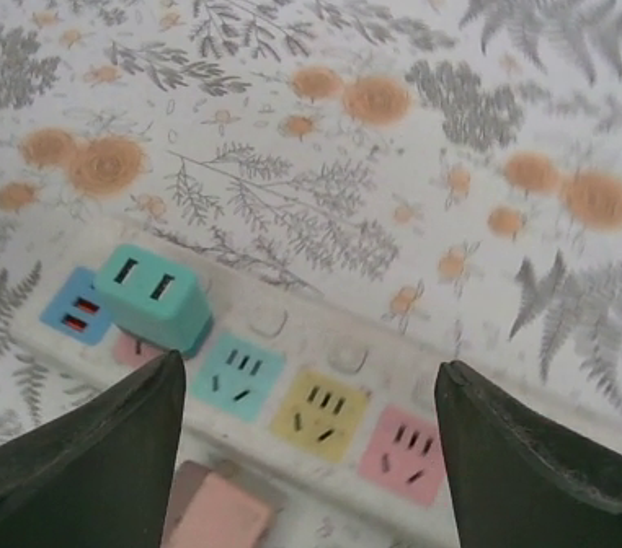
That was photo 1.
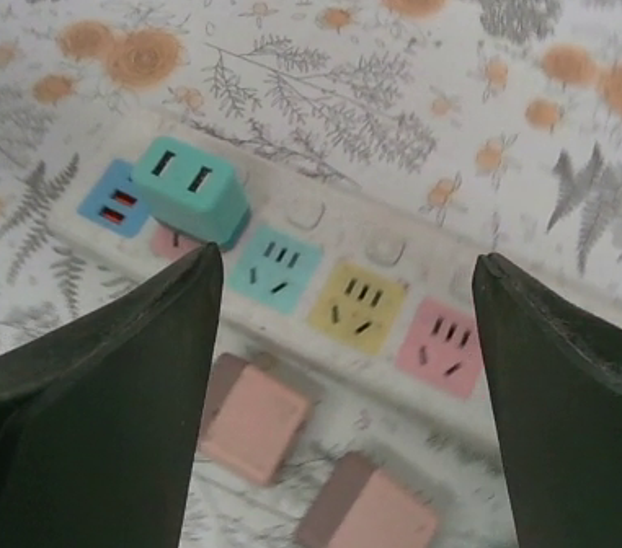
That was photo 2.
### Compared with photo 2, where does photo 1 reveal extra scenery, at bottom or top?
top

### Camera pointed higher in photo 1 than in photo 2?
yes

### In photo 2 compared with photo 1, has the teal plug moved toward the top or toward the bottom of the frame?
toward the top

